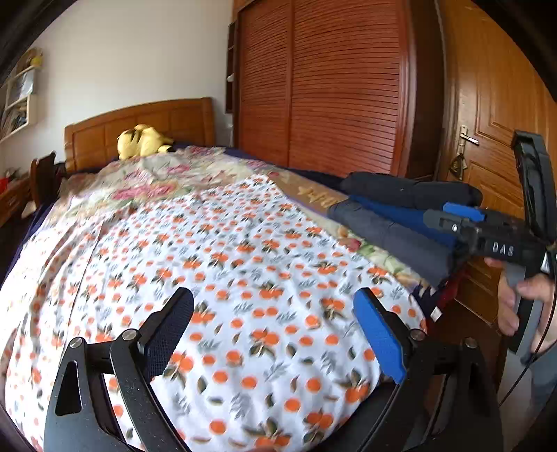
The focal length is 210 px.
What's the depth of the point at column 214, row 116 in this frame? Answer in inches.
It's 72.8 inches away.
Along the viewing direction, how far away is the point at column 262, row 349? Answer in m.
It's 0.287 meters away.
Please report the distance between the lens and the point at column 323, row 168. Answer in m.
It's roughly 1.008 meters from the lens.
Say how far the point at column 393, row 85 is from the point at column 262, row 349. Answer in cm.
Best guess: 90.1 centimeters.
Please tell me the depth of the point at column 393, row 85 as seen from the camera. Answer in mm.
559 millimeters.
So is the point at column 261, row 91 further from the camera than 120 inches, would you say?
No.
